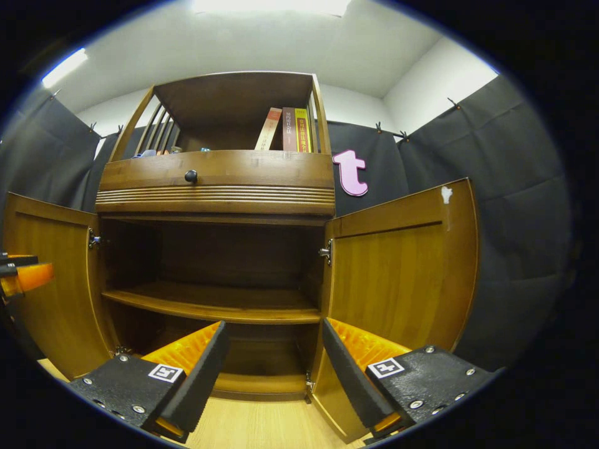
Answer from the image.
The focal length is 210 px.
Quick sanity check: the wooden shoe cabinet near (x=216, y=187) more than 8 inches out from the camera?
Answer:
Yes
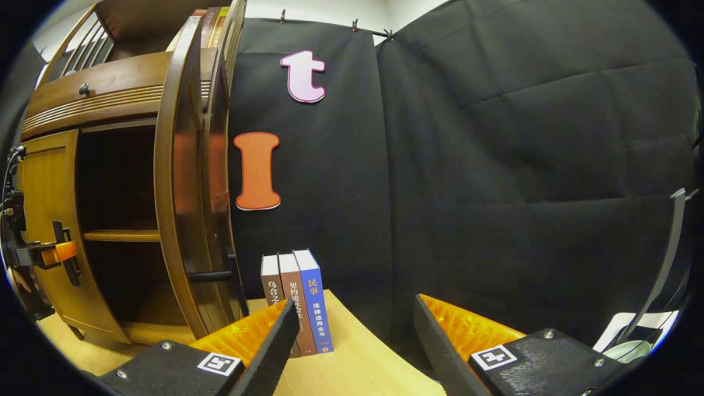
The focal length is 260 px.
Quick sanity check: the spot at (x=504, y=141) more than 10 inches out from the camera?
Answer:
Yes
